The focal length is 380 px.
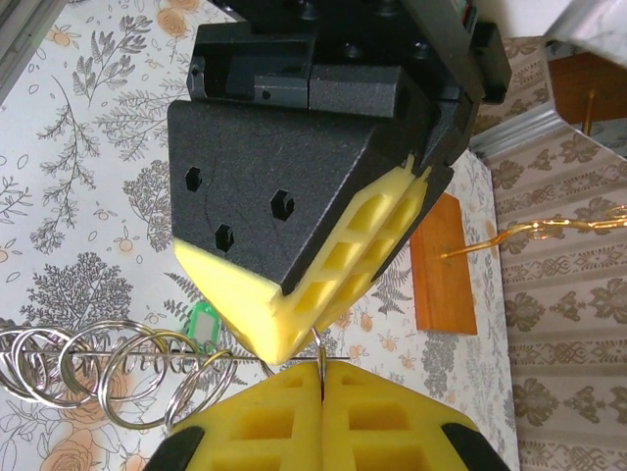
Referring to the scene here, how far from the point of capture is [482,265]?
2.113 ft

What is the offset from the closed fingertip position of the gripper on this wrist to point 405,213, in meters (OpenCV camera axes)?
(0.022, -0.041, 0.008)

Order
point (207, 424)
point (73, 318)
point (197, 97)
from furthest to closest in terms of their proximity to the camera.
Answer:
point (73, 318) → point (197, 97) → point (207, 424)

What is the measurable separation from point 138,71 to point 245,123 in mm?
300

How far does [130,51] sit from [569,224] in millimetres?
469

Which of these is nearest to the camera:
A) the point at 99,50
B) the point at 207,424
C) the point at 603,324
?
the point at 207,424

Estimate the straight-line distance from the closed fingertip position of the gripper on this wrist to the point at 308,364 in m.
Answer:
0.009

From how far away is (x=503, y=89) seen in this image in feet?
0.39

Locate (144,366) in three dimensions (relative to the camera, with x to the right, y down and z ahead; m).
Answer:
(-0.118, 0.090, 0.260)

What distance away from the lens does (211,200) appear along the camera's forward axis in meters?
0.09

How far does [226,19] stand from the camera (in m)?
0.41

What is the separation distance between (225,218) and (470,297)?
53.6 cm

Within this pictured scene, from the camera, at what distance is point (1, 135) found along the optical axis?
0.805 feet

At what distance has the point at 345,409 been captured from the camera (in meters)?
0.07

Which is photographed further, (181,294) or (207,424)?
(181,294)

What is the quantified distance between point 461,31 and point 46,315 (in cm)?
27.0

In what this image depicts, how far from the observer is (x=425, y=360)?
0.47 meters

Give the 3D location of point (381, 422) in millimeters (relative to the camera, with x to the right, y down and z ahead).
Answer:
(12, 36, 73)

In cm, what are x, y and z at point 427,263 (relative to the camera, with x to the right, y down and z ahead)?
(14.6, 3.7, 50.3)

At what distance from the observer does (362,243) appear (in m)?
0.09

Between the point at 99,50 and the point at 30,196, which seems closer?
the point at 30,196

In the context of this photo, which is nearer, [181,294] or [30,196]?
[30,196]

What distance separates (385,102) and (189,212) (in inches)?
1.99

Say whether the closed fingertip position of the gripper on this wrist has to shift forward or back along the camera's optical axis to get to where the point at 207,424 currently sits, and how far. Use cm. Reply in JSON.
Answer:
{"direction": "back", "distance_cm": 3.0}

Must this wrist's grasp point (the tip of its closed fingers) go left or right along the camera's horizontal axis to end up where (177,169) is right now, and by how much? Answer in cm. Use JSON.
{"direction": "left", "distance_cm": 3.5}

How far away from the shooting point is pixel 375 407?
7.2cm
